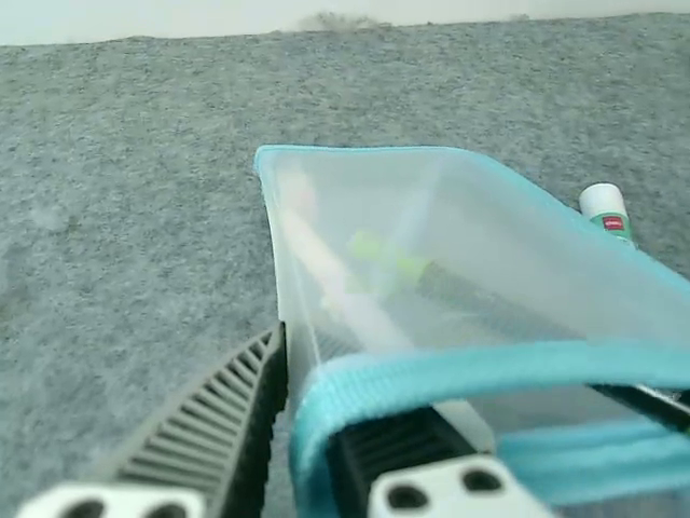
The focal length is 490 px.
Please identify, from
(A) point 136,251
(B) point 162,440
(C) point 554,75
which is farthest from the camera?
(C) point 554,75

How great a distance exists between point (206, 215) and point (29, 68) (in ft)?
0.70

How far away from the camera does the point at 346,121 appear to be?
337mm

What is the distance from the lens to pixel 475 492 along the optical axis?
7.2cm

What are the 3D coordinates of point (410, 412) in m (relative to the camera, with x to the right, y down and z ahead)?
(0.012, 0.028, 0.093)

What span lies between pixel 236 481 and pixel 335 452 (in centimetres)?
2.0

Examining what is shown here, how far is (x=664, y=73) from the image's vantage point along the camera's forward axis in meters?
0.37

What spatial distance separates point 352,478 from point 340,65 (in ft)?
1.15

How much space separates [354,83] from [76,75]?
7.96 inches

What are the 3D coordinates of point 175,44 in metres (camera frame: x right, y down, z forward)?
(-0.132, -0.170, 0.378)

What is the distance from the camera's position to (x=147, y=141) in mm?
312

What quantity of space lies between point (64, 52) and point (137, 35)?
0.06m

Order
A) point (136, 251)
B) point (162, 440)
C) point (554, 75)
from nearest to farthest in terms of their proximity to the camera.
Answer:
point (162, 440)
point (136, 251)
point (554, 75)

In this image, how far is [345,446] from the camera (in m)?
0.09

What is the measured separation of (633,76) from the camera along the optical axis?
0.36 metres

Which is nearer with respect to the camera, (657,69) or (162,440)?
(162,440)

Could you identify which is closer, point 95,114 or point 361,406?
point 361,406

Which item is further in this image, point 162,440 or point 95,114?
point 95,114

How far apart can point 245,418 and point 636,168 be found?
312 millimetres

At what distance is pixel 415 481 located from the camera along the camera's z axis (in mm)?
71

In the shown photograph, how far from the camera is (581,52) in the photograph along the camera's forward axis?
14.89 inches

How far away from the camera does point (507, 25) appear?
40.4 centimetres

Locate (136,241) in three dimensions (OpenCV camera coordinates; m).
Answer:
(-0.114, -0.013, 0.265)
